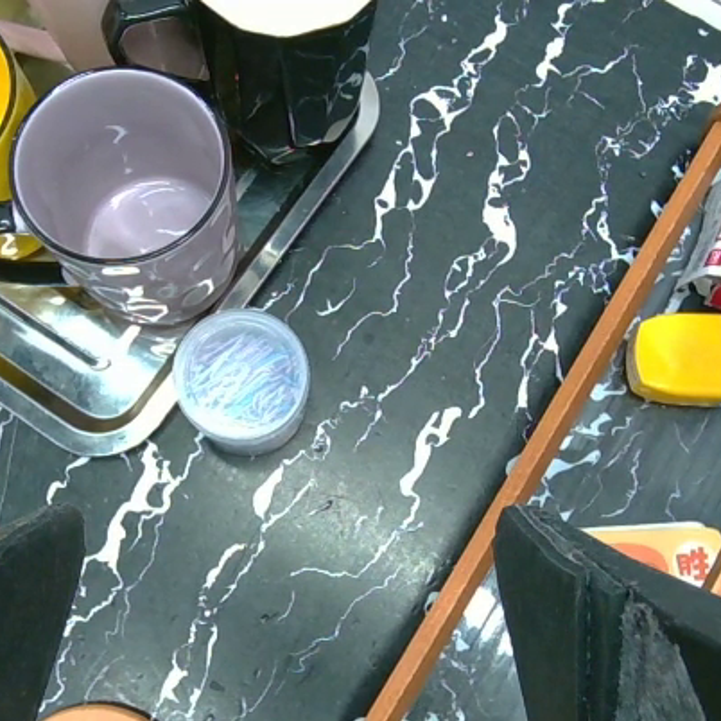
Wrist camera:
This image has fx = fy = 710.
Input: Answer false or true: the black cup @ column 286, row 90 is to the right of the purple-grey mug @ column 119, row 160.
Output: true
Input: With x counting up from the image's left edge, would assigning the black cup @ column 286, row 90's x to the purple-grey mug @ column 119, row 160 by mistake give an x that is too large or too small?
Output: too large
